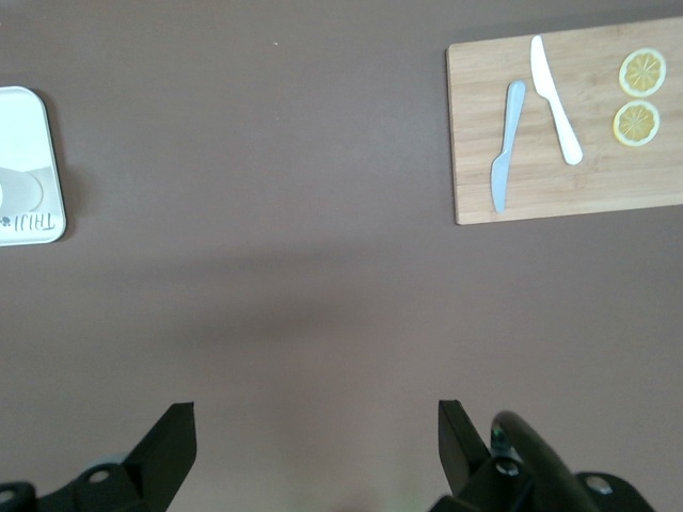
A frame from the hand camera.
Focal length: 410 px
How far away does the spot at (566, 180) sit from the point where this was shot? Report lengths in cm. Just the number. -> 56.0
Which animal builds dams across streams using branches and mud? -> The beaver builds dams from branches and mud.
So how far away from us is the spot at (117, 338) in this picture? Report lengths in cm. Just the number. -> 63.6
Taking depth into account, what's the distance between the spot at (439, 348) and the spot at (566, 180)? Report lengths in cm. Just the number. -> 29.6
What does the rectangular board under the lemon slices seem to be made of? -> It seems to be made of light-coloured wood.
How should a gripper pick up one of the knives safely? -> It should grasp the knife by its handle and keep the blade pointed away from people.
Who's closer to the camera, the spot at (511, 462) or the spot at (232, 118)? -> spot at (511, 462)
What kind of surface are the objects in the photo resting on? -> They are on a plain, smooth, grey-brown surface.
